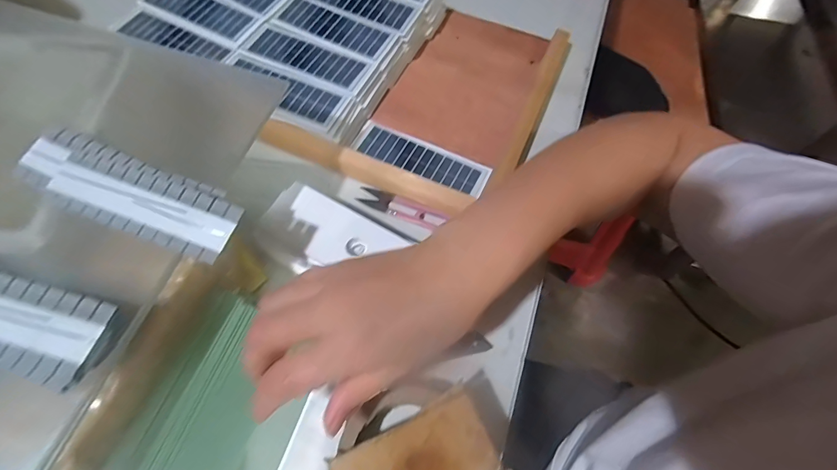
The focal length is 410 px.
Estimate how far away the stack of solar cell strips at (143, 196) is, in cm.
26.2
